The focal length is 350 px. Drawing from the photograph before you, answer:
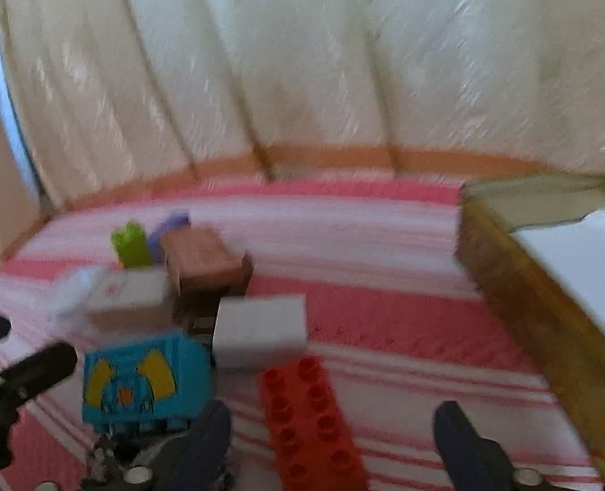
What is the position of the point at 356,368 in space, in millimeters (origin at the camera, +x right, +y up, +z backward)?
(27, -61, -166)

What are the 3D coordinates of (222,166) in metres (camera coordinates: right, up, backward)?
(-0.098, 0.100, -0.413)

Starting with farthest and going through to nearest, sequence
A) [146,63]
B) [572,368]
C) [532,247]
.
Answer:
[146,63]
[532,247]
[572,368]

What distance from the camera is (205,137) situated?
1.280 ft

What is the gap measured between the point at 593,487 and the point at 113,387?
0.224m

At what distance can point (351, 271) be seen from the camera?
236mm

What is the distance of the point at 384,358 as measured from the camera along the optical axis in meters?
0.168

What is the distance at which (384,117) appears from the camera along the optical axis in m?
0.332

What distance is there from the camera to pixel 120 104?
0.388 meters

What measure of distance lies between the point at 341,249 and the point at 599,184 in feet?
0.762

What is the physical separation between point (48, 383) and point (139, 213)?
352 millimetres

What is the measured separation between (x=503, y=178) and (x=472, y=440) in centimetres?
21.5

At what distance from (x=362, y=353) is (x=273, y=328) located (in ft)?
0.160

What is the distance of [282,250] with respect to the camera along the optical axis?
0.906 feet

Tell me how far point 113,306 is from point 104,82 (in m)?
0.340

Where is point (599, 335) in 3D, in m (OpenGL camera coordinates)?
(0.112, -0.028, -0.093)

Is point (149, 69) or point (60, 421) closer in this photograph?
point (60, 421)

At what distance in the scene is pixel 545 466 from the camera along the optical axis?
96 mm

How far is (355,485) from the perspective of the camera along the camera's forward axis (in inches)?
4.08

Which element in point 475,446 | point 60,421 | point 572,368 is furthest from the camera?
point 60,421

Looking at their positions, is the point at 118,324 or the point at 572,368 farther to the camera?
the point at 118,324

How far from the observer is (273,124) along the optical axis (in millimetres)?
392
